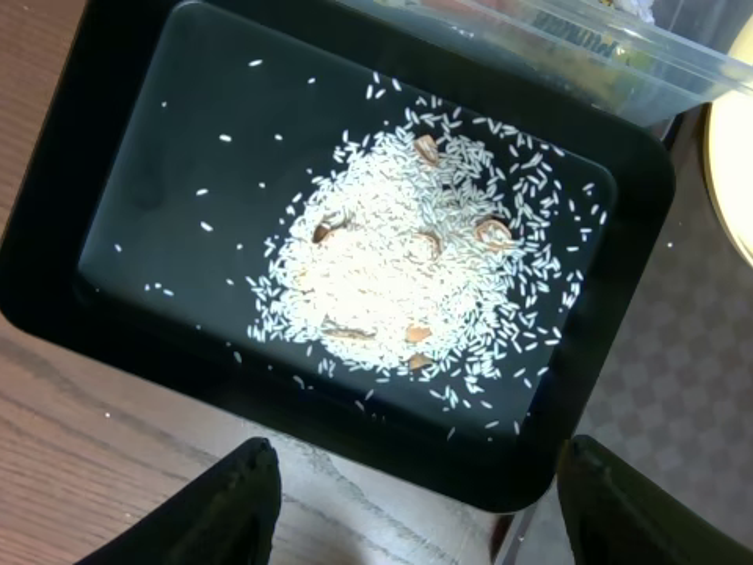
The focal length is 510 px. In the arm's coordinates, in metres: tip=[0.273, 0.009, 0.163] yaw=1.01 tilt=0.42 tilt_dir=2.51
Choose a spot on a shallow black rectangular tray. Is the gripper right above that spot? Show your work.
Shallow black rectangular tray: pixel (60, 303)
Where the gripper would land: (402, 337)
Gap right in the picture: about -0.173 m
Gap up in the picture: about 0.016 m
Picture right, in the arm's axes = (cos(yaw), sin(yaw)) = (cos(1.01), sin(1.01)) = (0.532, 0.847)
Picture up, in the arm's axes = (-sin(yaw), cos(yaw)) = (-0.847, 0.532)
Move = gap right * picture right + gap up * picture up = -0.173 * (0.532, 0.847) + 0.016 * (-0.847, 0.532) = (-0.106, -0.138) m
Goal = tip + move = (0.273, 0.009) + (-0.106, -0.138) = (0.167, -0.129) m
Length of the move = sqrt((-0.106)^2 + (-0.138)^2) = 0.174 m
Lined up (within 0.02 m)? 0.174 >= 0.02, so no
